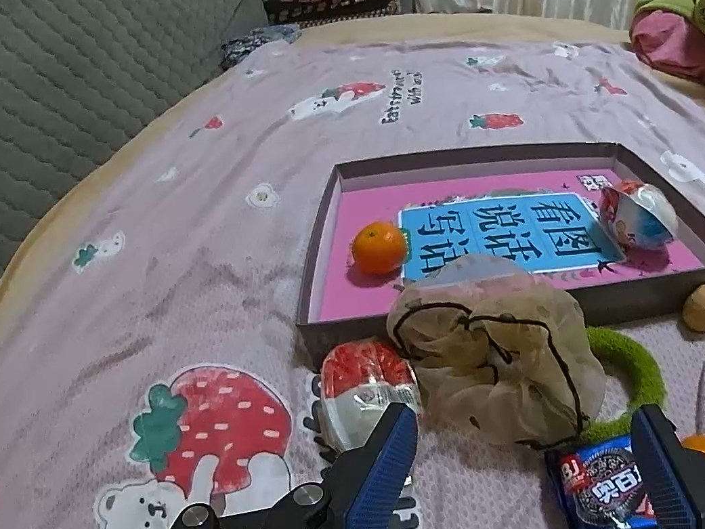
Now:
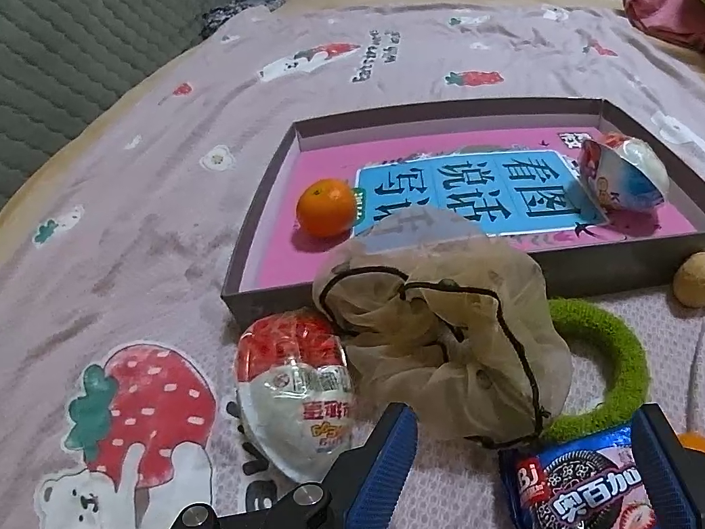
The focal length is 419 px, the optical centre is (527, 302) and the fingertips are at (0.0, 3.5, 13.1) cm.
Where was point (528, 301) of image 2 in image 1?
[568, 329]
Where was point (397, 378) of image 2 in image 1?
[462, 394]
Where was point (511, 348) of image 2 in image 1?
[558, 367]
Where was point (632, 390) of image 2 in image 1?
[650, 402]
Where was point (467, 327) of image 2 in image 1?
[518, 351]
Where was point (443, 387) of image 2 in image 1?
[500, 400]
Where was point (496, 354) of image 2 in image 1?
[544, 373]
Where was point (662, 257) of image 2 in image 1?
[673, 290]
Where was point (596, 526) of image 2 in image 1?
[627, 506]
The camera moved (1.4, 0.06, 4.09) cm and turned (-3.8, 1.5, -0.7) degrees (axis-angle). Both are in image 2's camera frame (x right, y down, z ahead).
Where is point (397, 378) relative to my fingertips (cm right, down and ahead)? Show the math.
Same point in image 1: (462, 394)
Lens distortion: small
With the camera's turn undone = (462, 394) rotated by (3.8, -1.5, 0.7) degrees = (451, 365)
Parallax in x = 451 - 397 = 54 px
Pixels from centre = 451 - 527 = -76 px
Depth = (focal length × move right - pixels from centre × move ahead) / parallax = (419 × 1.4 - (-76) × 4.09) / 54 = (586.6 - (-310.84)) / 54 = 897.44 / 54 = 16.6 cm
Right of the camera ≈ -5.4 cm
Down from the camera ≈ 3.2 cm
From the fingertips = (right, down, depth) - fingertips = (-5.4, 3.2, 16.6) - (0.0, 3.5, 13.1) = (-5.4, -0.3, 3.5) cm
Would closing now pinch that exact spot? no
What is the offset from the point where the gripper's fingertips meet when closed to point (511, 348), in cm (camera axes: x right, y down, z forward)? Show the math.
Same point in image 1: (558, 367)
Lens distortion: small
With the camera's turn undone = (558, 367) rotated by (3.8, -1.5, 0.7) degrees = (546, 339)
Parallax in x = 546 - 511 = 35 px
Pixels from centre = 546 - 527 = 19 px
Depth = (focal length × move right - pixels from centre × move ahead) / parallax = (419 × 1.4 - 19 × 4.09) / 35 = (586.6 - 77.71) / 35 = 508.89 / 35 = 14.5 cm
Right of the camera = (x - centre x) × depth / focal length = (511 - 527) × 14.5 / 419 = -0.6 cm
Down from the camera = (y - centre y) × depth / focal length = (348 - 302) × 14.5 / 419 = 1.6 cm
From the fingertips = (right, down, depth) - fingertips = (-0.6, 1.6, 14.5) - (0.0, 3.5, 13.1) = (-0.6, -1.9, 1.4) cm
Would closing now pinch that exact spot? no
